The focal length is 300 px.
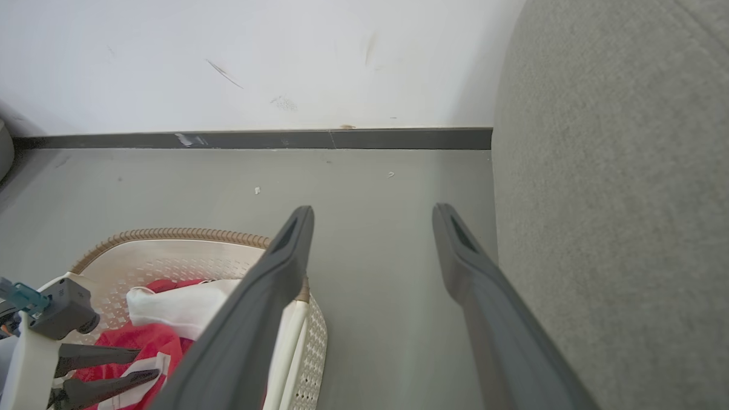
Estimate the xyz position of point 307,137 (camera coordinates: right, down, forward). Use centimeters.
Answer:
(-10.4, -12.4, 55.1)

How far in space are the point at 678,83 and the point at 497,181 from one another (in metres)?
0.181

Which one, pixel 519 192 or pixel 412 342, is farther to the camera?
pixel 412 342

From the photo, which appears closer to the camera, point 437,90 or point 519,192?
point 519,192

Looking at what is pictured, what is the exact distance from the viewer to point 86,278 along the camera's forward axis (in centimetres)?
31.1

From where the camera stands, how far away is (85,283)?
310mm

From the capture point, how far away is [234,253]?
1.040ft

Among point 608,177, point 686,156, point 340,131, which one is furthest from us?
point 340,131

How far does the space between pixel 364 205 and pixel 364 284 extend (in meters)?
0.130

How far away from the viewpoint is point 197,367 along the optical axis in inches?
2.21

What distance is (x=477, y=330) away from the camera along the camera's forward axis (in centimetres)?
7.1

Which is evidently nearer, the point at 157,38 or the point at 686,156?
the point at 686,156

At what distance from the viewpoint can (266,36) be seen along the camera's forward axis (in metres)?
0.403

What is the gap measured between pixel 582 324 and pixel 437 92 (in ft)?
1.221

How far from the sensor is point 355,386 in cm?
33.4

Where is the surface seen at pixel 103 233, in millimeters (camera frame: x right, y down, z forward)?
(-495, 54, 546)

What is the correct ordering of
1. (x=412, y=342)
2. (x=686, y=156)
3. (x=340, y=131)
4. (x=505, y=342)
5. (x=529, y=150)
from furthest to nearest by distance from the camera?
(x=340, y=131) → (x=412, y=342) → (x=529, y=150) → (x=686, y=156) → (x=505, y=342)

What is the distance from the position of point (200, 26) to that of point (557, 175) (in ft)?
1.577

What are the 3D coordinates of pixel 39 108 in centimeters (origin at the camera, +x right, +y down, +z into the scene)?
(-76.8, -22.7, 65.2)

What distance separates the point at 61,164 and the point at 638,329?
107.2cm

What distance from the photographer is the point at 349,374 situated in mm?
341

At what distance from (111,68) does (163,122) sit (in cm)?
12.5

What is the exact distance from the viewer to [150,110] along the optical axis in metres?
0.582
